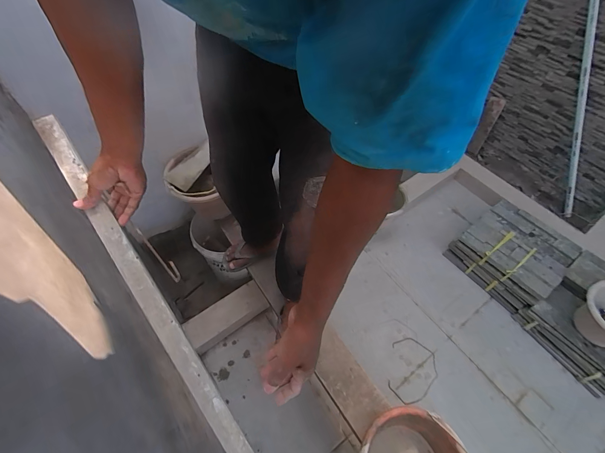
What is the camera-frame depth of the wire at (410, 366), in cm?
118.8
